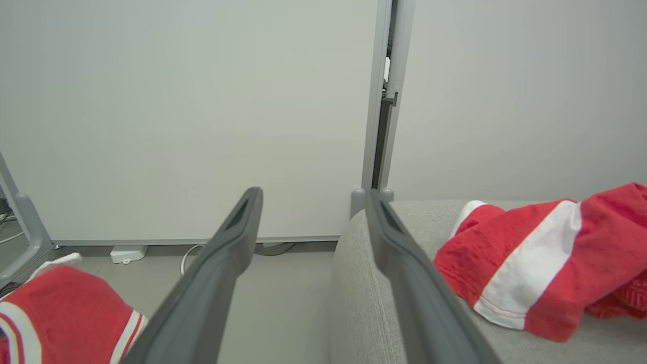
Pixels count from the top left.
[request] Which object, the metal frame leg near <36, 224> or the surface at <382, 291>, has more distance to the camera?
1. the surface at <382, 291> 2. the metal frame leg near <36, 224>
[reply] 2
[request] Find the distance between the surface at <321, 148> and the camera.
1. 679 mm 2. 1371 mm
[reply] 1
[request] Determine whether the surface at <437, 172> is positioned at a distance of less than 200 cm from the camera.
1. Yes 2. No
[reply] 1
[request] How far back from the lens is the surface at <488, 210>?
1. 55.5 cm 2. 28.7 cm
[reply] 2
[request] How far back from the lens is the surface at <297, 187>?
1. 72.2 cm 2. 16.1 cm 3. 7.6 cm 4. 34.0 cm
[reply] 1
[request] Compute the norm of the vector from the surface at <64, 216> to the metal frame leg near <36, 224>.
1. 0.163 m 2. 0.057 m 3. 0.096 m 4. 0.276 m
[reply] 3
